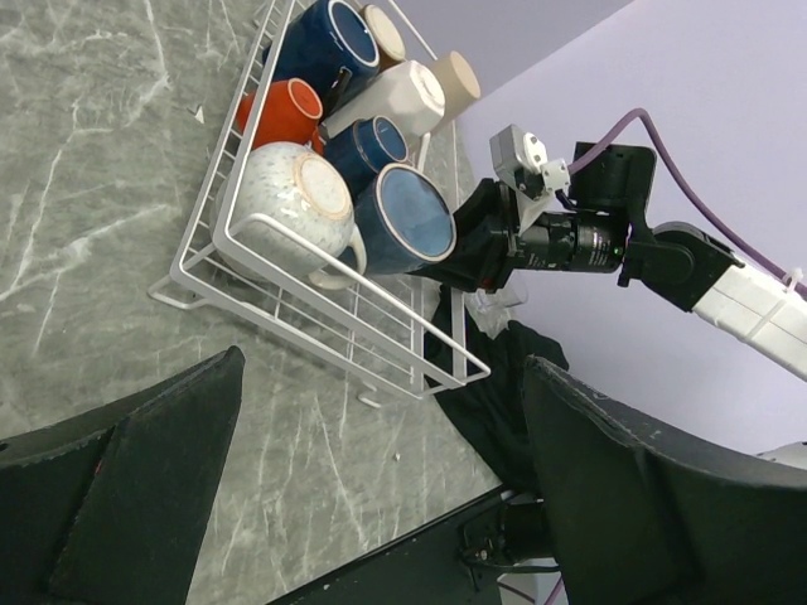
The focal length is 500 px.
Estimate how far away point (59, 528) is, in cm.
7.1
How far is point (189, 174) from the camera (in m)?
0.426
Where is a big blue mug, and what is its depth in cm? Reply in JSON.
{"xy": [329, 38], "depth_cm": 44.0}
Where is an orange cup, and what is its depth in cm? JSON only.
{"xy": [293, 107], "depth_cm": 40.8}
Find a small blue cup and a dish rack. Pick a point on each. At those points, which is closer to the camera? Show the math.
Small blue cup: pixel (405, 221), depth ≈ 41.8 cm
Dish rack: pixel (366, 328), depth ≈ 37.2 cm
Comparison: 37.2 < 41.8
Closer to the camera: dish rack
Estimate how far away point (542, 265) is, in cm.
45.2
